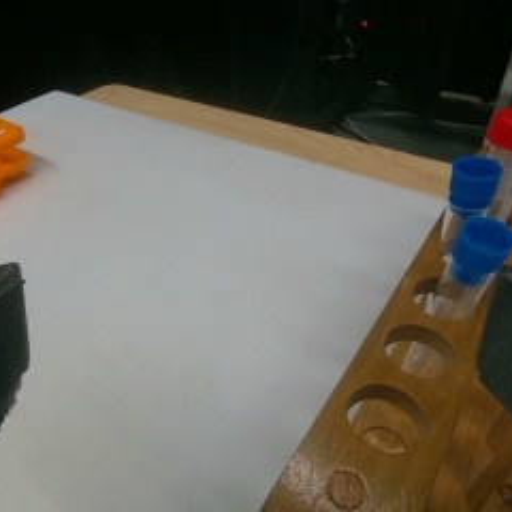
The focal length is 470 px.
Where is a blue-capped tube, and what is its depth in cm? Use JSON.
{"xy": [485, 242], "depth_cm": 14.3}
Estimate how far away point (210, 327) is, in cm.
28.5
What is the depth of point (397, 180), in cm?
43.2
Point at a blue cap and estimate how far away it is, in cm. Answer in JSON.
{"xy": [472, 180], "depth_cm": 16.4}
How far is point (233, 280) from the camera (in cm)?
31.6
